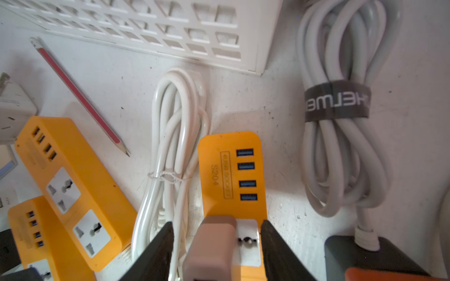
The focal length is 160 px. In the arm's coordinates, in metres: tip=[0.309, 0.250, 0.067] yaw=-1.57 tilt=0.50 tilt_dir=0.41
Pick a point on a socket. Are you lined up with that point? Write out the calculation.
Socket: pixel (83, 194)
Spot straight below the gripper: (222, 219)
Error right in the picture ≈ -0.141 m
Error up in the picture ≈ -0.002 m
Picture right, in the arm's axes = (cos(yaw), sin(yaw)) = (cos(-1.57), sin(-1.57)) = (0.001, -1.000)
Picture up, in the arm's axes = (-sin(yaw), cos(yaw)) = (1.000, 0.001)
Move = error right · picture right + error up · picture up = -0.141 · (0.001, -1.000) + (-0.002) · (1.000, 0.001) = (-0.002, 0.141) m
New position = tip + move = (0.309, 0.250) + (-0.002, 0.141) = (0.307, 0.391) m
Length of the move = √((-0.002)² + 0.141²) = 0.141 m
Lined up (within 0.02 m)? 0.141 ≥ 0.02, so no
